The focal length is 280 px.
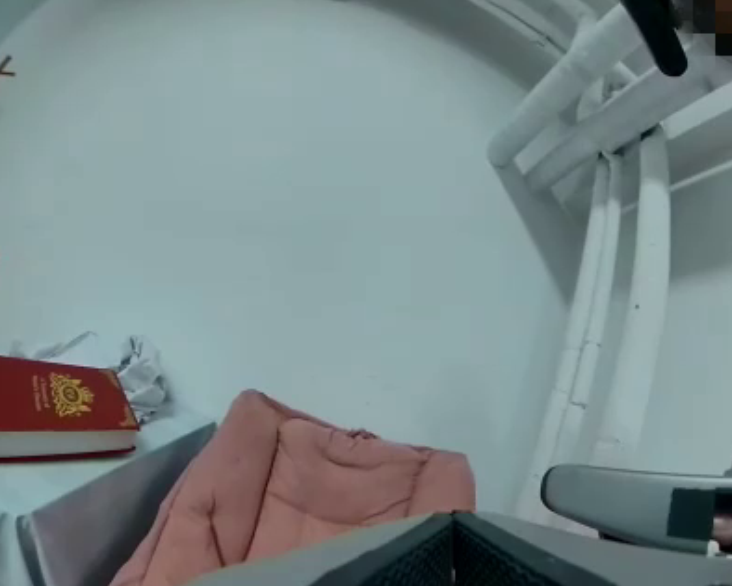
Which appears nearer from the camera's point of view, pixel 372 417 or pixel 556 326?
pixel 372 417

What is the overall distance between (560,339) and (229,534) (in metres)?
1.224

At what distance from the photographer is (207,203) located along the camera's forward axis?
0.905 metres

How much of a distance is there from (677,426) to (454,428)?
0.657 metres

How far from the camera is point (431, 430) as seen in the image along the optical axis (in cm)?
78.6

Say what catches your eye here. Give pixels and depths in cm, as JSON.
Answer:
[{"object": "cushion", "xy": [313, 475], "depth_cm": 56.7}]

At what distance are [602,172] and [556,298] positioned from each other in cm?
52.0

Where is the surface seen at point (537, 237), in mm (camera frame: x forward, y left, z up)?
(1047, -693, 268)

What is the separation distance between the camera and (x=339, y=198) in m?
0.964

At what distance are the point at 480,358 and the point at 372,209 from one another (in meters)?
0.621

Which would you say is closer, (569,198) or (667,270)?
(667,270)

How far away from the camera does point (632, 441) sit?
31.7 cm

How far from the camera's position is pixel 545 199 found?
110.9 cm

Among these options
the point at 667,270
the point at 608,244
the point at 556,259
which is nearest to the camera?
the point at 667,270

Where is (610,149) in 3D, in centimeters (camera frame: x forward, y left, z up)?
(71.2, -76.1, 54.9)

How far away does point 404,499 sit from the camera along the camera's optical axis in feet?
1.851

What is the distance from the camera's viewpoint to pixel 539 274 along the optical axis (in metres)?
0.999

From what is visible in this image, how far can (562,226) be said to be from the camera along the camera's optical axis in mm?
1088
